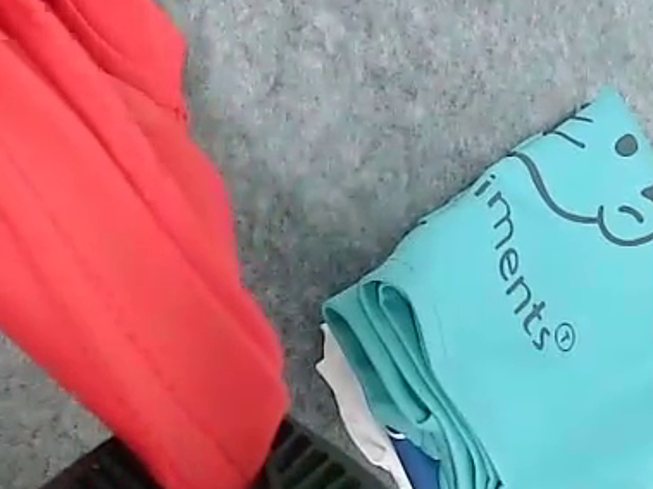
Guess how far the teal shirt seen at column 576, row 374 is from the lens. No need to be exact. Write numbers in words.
Twelve inches
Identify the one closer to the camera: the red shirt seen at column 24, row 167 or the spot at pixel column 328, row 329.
The red shirt seen at column 24, row 167
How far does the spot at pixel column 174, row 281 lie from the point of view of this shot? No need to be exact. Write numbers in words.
Four inches
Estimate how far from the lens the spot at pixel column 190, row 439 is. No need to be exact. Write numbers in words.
Four inches
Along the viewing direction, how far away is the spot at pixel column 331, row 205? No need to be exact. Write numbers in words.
Twelve inches
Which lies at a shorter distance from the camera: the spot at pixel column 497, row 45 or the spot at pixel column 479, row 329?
The spot at pixel column 479, row 329
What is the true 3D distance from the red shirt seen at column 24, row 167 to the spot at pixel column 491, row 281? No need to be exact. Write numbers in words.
Nine inches
